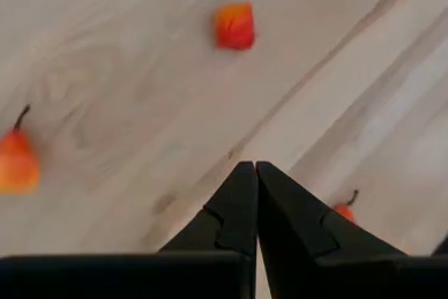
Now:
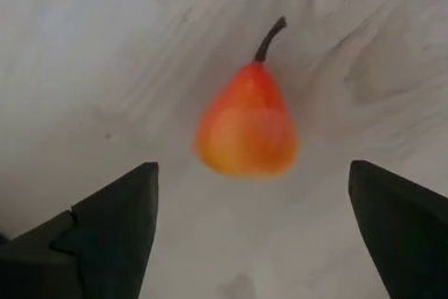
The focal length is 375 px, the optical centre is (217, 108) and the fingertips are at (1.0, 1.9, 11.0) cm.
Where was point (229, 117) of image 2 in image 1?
out of view
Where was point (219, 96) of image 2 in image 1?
out of view
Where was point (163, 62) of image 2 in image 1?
out of view
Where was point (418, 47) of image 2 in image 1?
[108, 118]
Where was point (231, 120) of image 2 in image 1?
out of view
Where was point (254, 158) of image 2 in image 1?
[12, 181]
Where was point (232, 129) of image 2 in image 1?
out of view
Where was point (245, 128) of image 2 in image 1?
[6, 165]
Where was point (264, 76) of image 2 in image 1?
[19, 136]
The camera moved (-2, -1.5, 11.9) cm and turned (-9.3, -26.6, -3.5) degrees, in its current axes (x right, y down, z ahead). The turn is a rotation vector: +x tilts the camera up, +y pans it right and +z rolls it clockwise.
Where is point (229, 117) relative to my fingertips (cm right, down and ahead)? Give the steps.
In image 1: out of view, so can't triangulate
Estimated depth ≈ 10.9 cm
Right of the camera = (x − centre x) × depth / focal length = (229 − 217) × 10.9 / 375 = 0.3 cm
Down from the camera = (y − centre y) × depth / focal length = (117 − 108) × 10.9 / 375 = 0.3 cm
From the fingertips = (right, down, depth) − fingertips = (0.3, 0.3, 10.9) − (1.0, 1.9, 11.0) = (-0.7, -1.6, -0.1) cm
Would closing now pinch that exact spot? maybe
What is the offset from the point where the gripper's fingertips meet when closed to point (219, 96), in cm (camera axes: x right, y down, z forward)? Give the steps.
In image 1: out of view, so can't triangulate
Estimated depth ≈ 11.7 cm
Right of the camera = (x − centre x) × depth / focal length = (219 − 217) × 11.7 / 375 = 0.1 cm
Down from the camera = (y − centre y) × depth / focal length = (96 − 108) × 11.7 / 375 = -0.4 cm
From the fingertips = (right, down, depth) − fingertips = (0.1, -0.4, 11.7) − (1.0, 1.9, 11.0) = (-0.9, -2.3, 0.7) cm
Would closing now pinch that exact spot? no
